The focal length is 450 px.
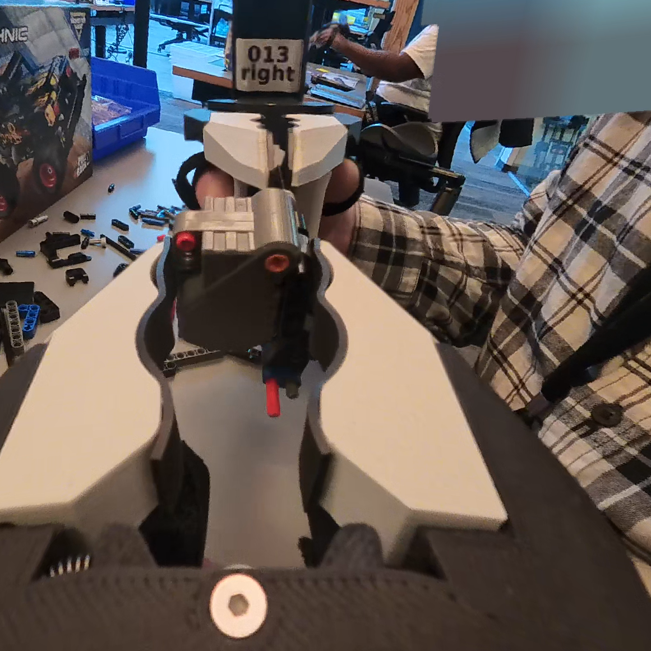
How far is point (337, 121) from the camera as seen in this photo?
19.7 cm

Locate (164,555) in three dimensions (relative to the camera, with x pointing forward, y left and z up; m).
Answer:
(0.209, 0.078, -0.106)

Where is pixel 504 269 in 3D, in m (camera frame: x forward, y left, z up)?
(0.395, -0.137, 0.049)

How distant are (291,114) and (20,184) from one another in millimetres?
309

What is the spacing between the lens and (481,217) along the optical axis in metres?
3.119

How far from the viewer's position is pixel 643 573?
226 mm

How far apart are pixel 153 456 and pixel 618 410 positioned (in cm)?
25.1

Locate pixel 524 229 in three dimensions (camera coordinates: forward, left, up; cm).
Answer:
(42.0, -16.3, 8.7)

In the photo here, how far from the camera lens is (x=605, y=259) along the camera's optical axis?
295 millimetres

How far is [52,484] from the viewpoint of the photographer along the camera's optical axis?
0.061m

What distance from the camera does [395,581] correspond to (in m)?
0.056

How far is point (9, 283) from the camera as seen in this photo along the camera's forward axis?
322mm

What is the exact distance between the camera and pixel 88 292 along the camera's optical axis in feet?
1.140

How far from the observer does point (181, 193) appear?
0.225 m
